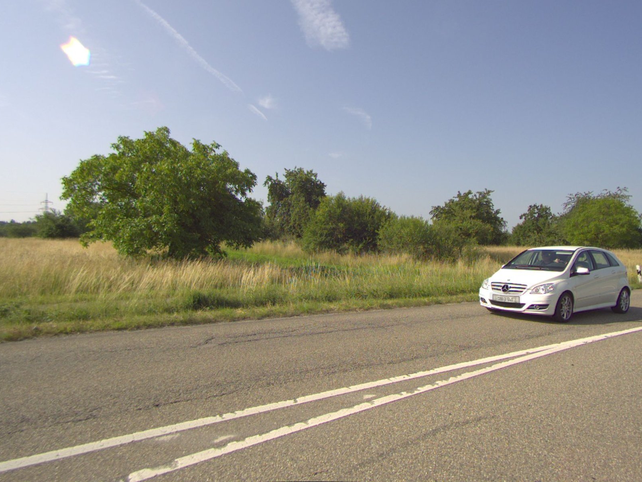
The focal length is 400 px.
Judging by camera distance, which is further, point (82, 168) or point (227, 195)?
point (227, 195)

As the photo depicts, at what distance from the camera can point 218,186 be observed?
20.3m

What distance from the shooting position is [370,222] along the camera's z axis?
35.6 metres

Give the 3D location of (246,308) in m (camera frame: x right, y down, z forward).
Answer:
(-1.55, 1.34, 8.11)

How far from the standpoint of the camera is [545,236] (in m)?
64.1

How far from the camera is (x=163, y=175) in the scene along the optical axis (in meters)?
18.7

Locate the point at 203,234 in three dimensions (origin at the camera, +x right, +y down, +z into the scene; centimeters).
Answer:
(-746, -38, 2486)

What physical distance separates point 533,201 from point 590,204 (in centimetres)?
2683

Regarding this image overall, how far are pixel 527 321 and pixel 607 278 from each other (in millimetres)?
3161

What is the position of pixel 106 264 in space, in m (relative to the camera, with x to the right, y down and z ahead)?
(-8.12, 0.85, 14.84)

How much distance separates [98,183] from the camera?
20.0 metres

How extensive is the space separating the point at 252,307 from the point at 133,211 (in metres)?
14.0

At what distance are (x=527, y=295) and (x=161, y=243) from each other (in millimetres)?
19993

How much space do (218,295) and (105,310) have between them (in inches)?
94.9

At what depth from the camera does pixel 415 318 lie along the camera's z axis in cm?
801

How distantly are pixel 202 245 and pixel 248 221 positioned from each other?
11.4 ft

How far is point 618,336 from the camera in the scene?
6.73 metres

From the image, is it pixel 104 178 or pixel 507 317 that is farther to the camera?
pixel 104 178

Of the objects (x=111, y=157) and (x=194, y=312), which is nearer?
(x=194, y=312)

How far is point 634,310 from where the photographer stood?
978 centimetres

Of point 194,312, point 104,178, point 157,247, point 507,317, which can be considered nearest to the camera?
point 194,312

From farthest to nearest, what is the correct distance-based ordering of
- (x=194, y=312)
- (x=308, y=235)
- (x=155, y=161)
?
(x=308, y=235)
(x=155, y=161)
(x=194, y=312)

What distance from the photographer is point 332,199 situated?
3619 centimetres
